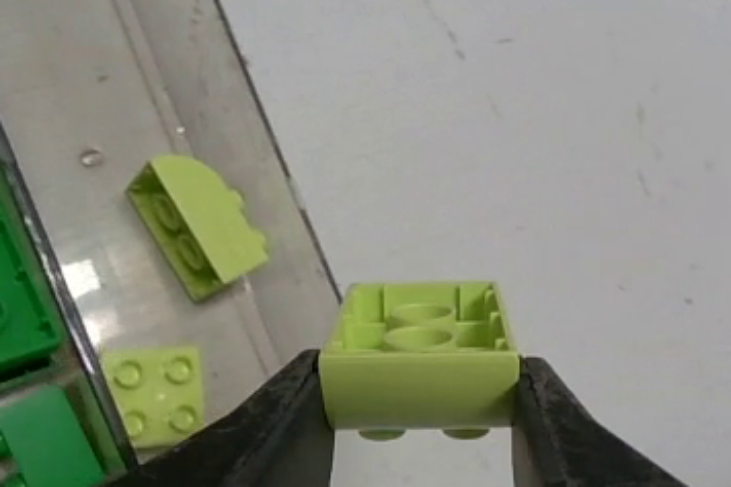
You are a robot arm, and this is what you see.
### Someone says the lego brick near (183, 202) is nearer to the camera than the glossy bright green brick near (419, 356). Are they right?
No.

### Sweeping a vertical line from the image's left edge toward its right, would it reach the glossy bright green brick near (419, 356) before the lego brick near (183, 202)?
No.

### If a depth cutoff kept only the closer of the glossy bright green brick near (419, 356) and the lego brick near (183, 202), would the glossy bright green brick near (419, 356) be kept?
Yes.

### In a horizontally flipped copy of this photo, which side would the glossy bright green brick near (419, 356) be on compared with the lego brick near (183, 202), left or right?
Left.

